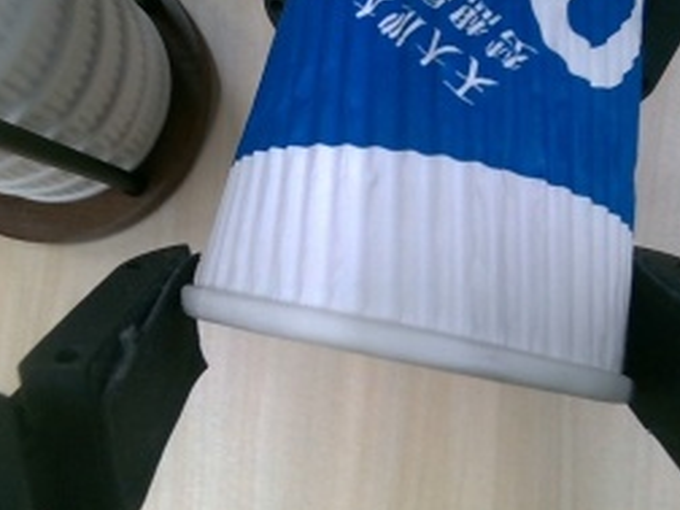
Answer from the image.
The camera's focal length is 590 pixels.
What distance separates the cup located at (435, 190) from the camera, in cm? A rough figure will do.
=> Approximately 6 cm.
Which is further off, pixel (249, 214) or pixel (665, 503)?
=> Pixel (665, 503).
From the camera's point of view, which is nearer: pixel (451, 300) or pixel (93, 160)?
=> Pixel (451, 300).
